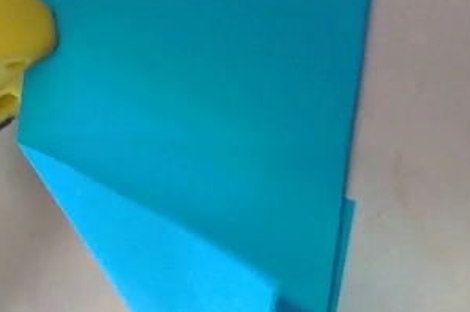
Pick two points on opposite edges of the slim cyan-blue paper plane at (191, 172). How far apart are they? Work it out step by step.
True size ≈ 9.4 cm
Edges: (29, 156), (344, 189)
Size in the image = √((344 - 29)² + (189 - 156)²) = 317 px
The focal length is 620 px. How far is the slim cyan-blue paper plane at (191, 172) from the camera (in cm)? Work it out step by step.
Depth = focal length · true size / size in the image = 620 · 9.4 / 317 = 18.4 cm
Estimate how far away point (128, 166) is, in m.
0.180
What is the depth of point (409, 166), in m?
0.152
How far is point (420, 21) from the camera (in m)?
0.147
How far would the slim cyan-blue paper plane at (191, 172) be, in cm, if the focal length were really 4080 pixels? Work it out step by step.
Depth = focal length · true size / size in the image = 4080 · 9.4 / 317 = 121.0 cm
